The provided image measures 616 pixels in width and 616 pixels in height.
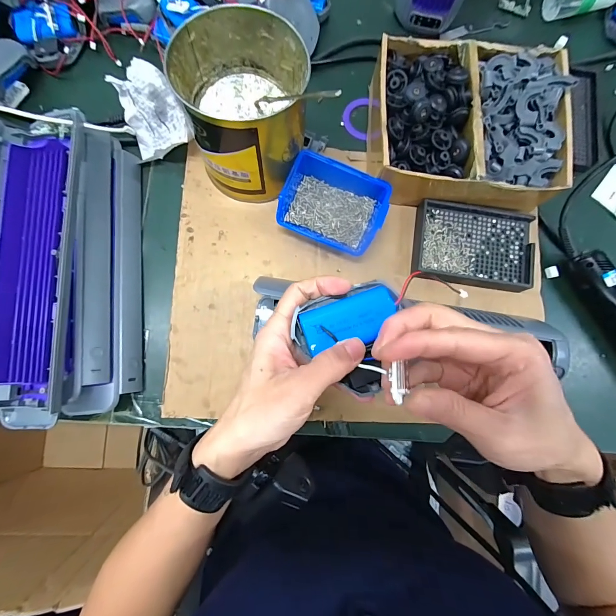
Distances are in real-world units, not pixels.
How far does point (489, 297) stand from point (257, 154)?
309 mm

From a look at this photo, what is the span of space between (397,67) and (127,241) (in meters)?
0.35

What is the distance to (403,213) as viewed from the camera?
15.26 inches

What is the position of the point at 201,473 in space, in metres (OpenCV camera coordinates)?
(-0.072, 0.112, 0.213)

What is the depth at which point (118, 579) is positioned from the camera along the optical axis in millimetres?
235

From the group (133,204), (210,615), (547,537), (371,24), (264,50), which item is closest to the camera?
(210,615)

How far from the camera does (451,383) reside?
213 mm

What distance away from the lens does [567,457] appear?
183 millimetres

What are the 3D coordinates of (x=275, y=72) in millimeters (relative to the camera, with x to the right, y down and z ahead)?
(-34, -248, 331)

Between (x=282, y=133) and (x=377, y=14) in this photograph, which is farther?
(x=377, y=14)

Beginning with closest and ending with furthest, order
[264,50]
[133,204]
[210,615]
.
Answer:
[210,615]
[264,50]
[133,204]

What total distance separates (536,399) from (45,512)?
1.24m

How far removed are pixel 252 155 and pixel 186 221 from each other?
0.393ft

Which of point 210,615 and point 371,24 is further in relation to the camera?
point 371,24

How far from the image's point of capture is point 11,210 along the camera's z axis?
11.40 inches

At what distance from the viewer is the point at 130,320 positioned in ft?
1.10

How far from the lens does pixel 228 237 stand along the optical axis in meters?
0.37

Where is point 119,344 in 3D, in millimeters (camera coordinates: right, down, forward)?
(-192, 37, 320)

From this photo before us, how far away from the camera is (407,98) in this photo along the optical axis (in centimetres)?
32.8

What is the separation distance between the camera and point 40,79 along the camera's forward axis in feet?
1.28

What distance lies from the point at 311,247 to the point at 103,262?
0.22 meters

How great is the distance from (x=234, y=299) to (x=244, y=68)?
24.4cm

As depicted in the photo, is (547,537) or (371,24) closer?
(547,537)
